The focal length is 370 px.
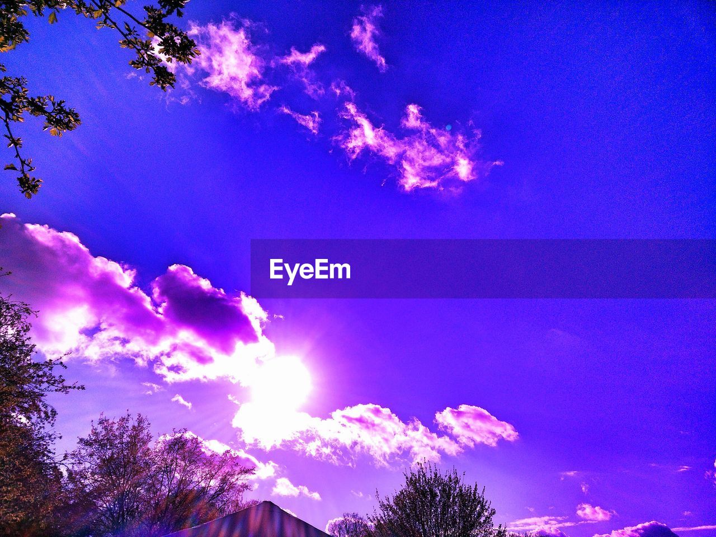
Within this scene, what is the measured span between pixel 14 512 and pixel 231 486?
57.0 feet

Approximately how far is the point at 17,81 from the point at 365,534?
60.1 ft

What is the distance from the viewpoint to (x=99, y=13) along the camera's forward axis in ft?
14.0

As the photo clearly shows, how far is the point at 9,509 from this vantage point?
13695mm

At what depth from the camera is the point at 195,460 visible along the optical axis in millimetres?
28172

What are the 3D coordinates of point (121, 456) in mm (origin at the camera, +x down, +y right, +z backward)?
(12267, -15485, -24000)

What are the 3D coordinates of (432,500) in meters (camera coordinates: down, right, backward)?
(9.66, 3.08, -15.26)

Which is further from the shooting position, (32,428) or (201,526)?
(32,428)

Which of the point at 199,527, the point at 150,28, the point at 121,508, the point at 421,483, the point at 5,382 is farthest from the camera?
the point at 121,508

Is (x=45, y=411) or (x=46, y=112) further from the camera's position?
(x=45, y=411)

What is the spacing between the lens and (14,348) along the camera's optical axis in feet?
44.9

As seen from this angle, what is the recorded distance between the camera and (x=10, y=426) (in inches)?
531

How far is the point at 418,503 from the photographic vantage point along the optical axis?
1520 centimetres

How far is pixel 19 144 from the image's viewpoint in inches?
182

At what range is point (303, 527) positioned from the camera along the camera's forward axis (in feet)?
27.5

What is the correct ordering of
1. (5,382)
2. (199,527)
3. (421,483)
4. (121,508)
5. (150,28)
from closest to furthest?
(150,28)
(199,527)
(5,382)
(421,483)
(121,508)

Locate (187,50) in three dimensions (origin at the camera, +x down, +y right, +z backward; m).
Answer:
(-2.56, -2.00, -4.30)

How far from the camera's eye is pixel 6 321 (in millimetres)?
14109

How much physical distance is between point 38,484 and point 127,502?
9.42m

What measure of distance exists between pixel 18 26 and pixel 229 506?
34.7m

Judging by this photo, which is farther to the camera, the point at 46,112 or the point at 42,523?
the point at 42,523

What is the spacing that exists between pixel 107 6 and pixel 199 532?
9.37m

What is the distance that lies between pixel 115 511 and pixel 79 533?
1882 millimetres
